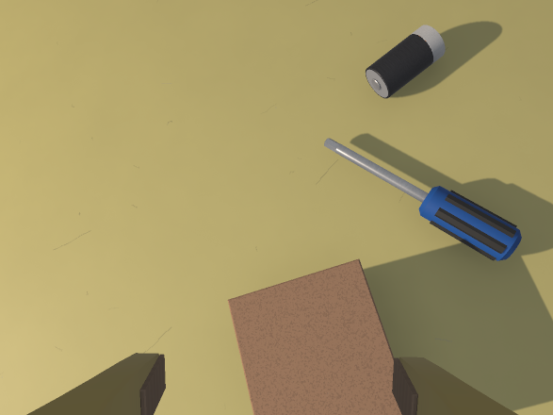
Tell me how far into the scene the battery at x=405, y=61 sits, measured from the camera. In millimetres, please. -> About 272mm.
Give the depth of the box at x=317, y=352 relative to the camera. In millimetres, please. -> About 211mm.
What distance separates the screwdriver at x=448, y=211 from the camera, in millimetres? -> About 242mm.
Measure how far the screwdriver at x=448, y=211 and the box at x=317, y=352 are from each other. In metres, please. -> About 0.114m.
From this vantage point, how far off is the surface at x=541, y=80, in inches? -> About 10.8in.
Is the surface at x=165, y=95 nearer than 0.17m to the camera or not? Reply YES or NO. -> NO.
